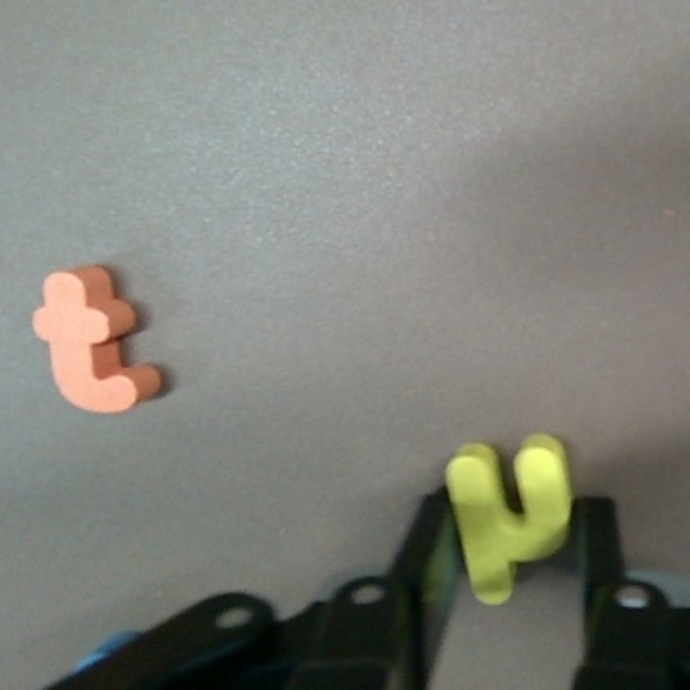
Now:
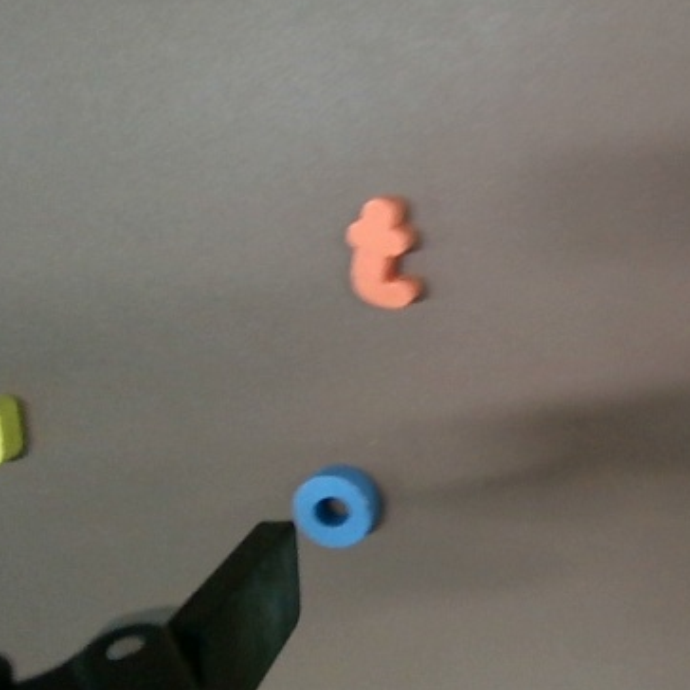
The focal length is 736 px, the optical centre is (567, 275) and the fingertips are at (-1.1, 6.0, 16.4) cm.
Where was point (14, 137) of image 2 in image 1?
out of view
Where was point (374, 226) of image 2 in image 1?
[66, 308]
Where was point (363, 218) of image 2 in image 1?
[48, 301]
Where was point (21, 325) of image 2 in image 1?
out of view
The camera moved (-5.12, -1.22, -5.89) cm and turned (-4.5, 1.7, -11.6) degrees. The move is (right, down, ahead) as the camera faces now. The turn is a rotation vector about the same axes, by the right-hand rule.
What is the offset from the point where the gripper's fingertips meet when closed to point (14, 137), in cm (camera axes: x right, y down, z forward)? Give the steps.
In image 1: out of view, so can't triangulate
Depth ≈ 21.6 cm
Right of the camera ≈ -16.5 cm
Down from the camera ≈ -4.1 cm
Offset = (right, down, depth) - fingertips = (-16.5, -4.1, 21.6) - (-1.1, 6.0, 16.4) = (-15.4, -10.1, 5.2) cm
Between the fingers? no
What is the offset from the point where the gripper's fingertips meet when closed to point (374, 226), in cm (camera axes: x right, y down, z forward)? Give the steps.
In image 1: (66, 308)
Lens distortion: small
Without the rotation = (66, 308) rotated by (4.5, -1.7, 11.6) degrees = (40, 144)
Parallax in x = 40 - 374 = -334 px
Pixels from centre = 40 - 567 = -527 px
Depth = (focal length × move right - pixels from centre × move ahead) / parallax = (736 × (-5.12) - (-527) × (-5.89)) / (-334) = (-3768.32 - 3104.03) / (-334) = -6872.35 / (-334) = 20.6 cm
Right of the camera = (x - centre x) × depth / focal length = (374 - 567) × 20.6 / 736 = -5.4 cm
Down from the camera = (y - centre y) × depth / focal length = (226 - 275) × 20.6 / 736 = -1.4 cm
Offset = (right, down, depth) - fingertips = (-5.4, -1.4, 20.6) - (-1.1, 6.0, 16.4) = (-4.3, -7.4, 4.2) cm
Between the fingers? no
